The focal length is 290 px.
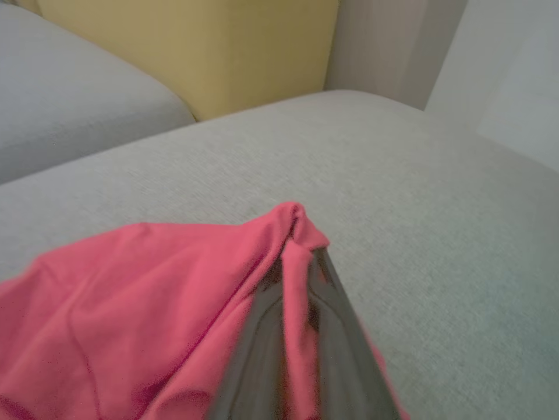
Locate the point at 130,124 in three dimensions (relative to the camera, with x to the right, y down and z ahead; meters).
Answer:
(-0.238, -0.136, 0.473)

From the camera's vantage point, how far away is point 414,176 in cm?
30.9

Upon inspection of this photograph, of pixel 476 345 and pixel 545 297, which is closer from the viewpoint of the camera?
pixel 476 345

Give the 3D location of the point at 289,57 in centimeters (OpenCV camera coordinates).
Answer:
(1.9, -29.3, 55.7)

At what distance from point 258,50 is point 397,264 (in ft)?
1.491

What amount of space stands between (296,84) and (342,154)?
345 millimetres

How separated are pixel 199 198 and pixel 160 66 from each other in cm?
50.4

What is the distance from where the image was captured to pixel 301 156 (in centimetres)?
31.6

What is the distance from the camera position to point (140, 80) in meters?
0.574

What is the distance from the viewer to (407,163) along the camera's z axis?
32.8 cm

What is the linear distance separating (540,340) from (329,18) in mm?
639

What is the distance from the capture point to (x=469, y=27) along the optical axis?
66.5cm

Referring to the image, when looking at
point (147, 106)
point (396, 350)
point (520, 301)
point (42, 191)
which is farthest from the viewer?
point (147, 106)

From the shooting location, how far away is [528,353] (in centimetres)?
17.1

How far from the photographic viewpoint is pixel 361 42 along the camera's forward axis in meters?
0.623

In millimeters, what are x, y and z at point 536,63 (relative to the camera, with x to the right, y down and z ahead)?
(592, -341, 606)

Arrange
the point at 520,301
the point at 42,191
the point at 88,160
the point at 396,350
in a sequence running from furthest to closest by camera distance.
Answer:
the point at 88,160 → the point at 42,191 → the point at 520,301 → the point at 396,350

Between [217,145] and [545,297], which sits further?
[217,145]

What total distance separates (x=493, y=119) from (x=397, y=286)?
0.766 meters

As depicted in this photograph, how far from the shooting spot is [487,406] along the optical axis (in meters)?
0.146

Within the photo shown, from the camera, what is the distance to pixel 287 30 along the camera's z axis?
0.521m

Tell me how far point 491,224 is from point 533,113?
0.621 metres

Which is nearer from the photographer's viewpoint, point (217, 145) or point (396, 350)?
point (396, 350)
